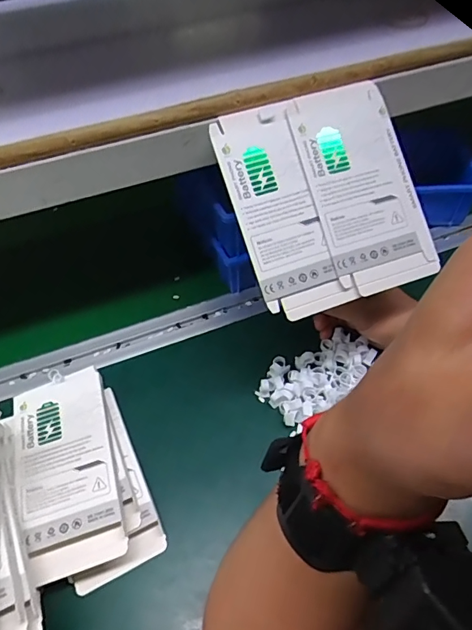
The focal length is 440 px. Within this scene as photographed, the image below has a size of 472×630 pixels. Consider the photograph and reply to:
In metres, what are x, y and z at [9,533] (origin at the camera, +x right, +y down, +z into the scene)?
(-0.154, 0.148, 0.301)

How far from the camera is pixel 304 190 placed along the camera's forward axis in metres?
0.354

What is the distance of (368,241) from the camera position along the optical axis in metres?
0.356

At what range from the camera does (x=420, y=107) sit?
0.414 meters

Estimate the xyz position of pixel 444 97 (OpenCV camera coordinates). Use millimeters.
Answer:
(196, -204, 416)

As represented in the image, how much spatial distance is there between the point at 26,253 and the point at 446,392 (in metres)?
0.570

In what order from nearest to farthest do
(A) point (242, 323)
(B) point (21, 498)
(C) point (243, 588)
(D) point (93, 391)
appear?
(C) point (243, 588), (B) point (21, 498), (D) point (93, 391), (A) point (242, 323)

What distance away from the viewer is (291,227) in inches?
13.77

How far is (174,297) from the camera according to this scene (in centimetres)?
52.1

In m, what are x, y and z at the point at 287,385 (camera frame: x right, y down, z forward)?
(0.049, 0.068, 0.428)

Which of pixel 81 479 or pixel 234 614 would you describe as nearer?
pixel 234 614

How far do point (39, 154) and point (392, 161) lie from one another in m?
0.276

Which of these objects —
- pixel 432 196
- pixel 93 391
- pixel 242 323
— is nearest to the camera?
pixel 93 391

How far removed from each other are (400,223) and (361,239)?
3.7 centimetres

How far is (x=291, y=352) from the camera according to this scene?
0.451 m

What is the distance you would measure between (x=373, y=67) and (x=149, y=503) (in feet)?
1.323

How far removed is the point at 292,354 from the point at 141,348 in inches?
6.36

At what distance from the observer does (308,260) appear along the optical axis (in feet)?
1.148

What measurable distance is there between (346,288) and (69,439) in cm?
26.0

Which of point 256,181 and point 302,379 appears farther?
point 302,379

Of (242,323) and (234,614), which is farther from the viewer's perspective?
(242,323)

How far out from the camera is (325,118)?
35.3cm

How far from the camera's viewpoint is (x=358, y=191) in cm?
35.8
